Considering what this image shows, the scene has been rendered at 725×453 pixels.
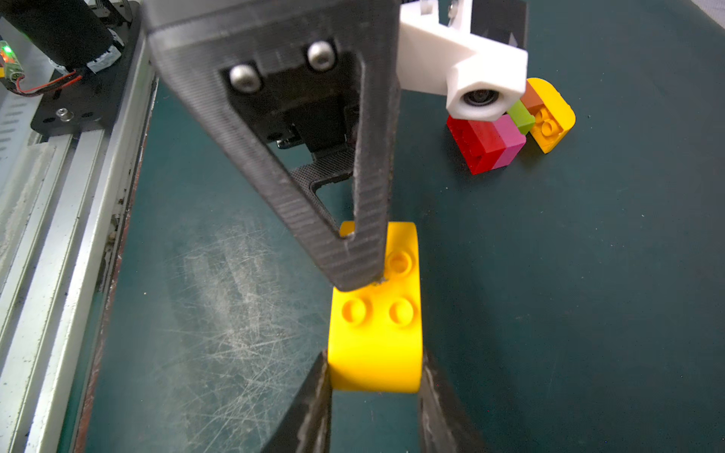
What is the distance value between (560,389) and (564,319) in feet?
0.155

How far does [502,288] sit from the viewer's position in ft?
0.682

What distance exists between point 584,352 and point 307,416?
0.223 meters

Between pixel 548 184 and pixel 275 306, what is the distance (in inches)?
10.71

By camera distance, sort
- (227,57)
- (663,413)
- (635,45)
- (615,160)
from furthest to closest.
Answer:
(635,45), (615,160), (663,413), (227,57)

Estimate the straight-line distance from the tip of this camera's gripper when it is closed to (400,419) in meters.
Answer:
0.109

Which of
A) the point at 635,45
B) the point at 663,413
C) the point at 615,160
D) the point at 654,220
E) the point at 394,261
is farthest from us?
the point at 635,45

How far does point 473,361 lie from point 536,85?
24.9 cm

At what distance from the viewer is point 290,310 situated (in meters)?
0.199

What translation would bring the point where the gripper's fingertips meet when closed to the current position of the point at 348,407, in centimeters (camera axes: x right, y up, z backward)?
(-1.3, -6.7, -7.9)

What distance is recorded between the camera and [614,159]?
26.2 centimetres

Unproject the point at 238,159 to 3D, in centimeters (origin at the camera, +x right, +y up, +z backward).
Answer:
(-3.7, 1.7, -7.3)

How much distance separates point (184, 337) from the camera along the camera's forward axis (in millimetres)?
190

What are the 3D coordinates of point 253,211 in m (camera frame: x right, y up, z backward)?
(-0.102, 0.010, -0.231)

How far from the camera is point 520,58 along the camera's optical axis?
105mm

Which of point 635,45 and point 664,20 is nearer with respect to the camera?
point 635,45

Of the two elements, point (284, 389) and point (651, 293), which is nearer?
point (284, 389)

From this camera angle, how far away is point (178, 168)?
24.9cm

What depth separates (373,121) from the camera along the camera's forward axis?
0.253 feet

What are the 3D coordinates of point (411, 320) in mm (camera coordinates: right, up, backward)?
(15, -31, -87)

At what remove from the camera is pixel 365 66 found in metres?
0.069

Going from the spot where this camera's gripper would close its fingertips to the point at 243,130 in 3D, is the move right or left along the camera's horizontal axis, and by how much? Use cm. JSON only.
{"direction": "left", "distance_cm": 3.5}

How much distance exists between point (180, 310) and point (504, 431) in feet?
0.814

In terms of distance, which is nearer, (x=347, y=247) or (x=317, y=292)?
(x=347, y=247)

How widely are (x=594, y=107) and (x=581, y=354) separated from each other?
25.8 centimetres

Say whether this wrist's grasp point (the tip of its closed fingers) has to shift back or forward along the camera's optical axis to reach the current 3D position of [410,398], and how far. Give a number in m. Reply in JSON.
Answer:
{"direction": "forward", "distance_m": 0.082}

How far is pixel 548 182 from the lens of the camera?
249mm
